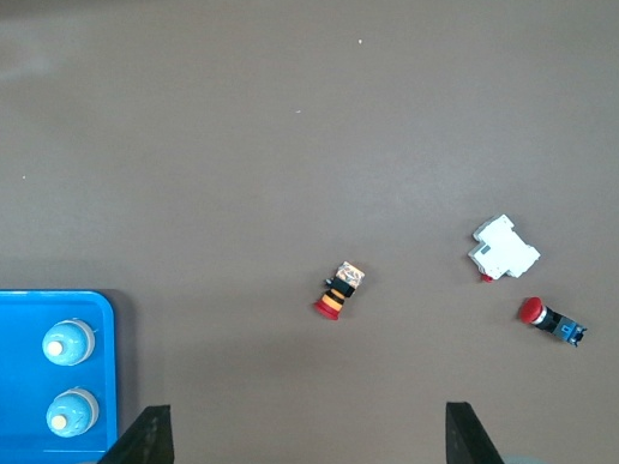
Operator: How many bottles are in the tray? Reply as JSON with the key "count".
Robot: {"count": 2}
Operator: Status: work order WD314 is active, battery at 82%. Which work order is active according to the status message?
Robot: The active work order is WD314.
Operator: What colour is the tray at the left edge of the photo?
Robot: Bright blue
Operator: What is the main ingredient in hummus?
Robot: Chickpeas
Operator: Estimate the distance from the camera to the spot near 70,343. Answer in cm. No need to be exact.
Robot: About 64 centimeters
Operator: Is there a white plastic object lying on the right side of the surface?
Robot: Yes, a white plastic object is lying on the right side.
